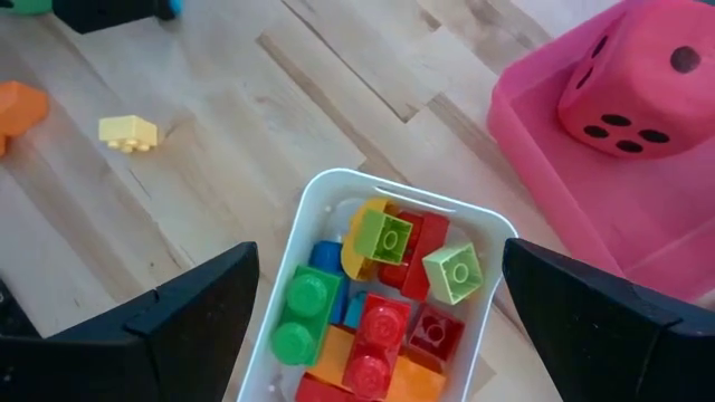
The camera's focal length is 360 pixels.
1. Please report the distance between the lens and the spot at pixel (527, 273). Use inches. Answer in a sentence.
The spot at pixel (527, 273) lies at roughly 3.7 inches from the camera.
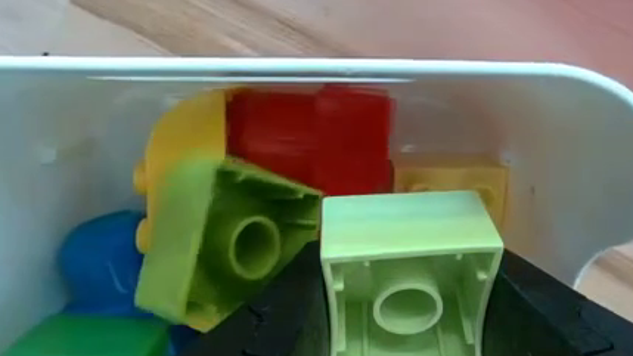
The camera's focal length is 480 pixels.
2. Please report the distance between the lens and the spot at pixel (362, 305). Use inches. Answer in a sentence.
The spot at pixel (362, 305) lies at roughly 3.7 inches from the camera.
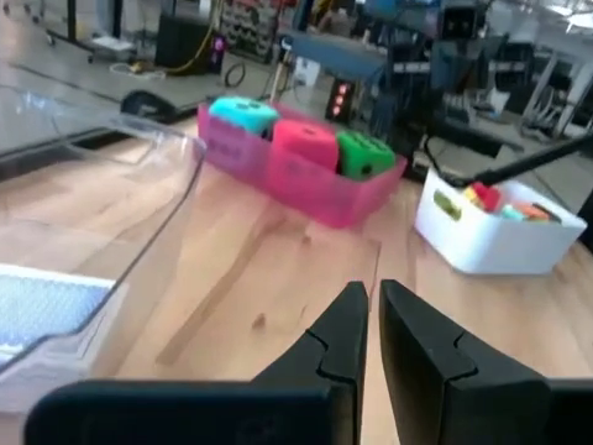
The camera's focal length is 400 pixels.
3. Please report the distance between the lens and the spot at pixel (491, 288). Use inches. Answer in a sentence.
The spot at pixel (491, 288) lies at roughly 17.5 inches from the camera.
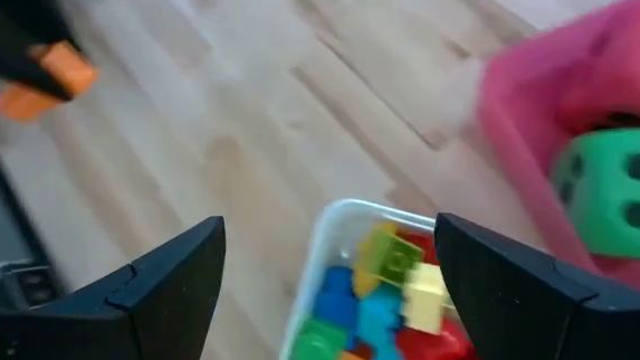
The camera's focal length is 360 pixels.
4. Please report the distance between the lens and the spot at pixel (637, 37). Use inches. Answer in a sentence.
The spot at pixel (637, 37) lies at roughly 9.4 inches from the camera.
